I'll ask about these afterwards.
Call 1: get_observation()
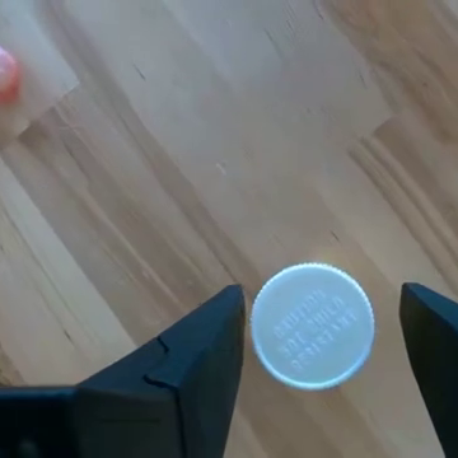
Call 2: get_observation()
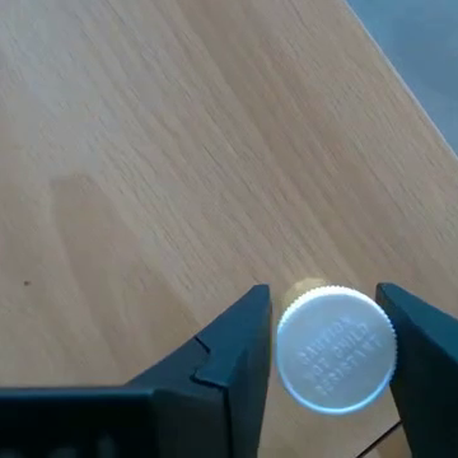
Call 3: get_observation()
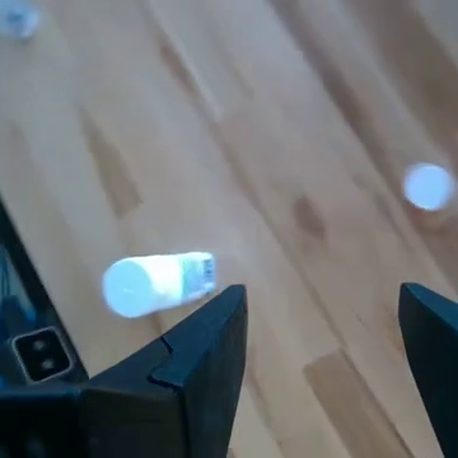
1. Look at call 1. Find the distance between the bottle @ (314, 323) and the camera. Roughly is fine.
86 mm.
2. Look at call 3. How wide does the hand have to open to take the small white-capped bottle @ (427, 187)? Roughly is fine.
36 mm.
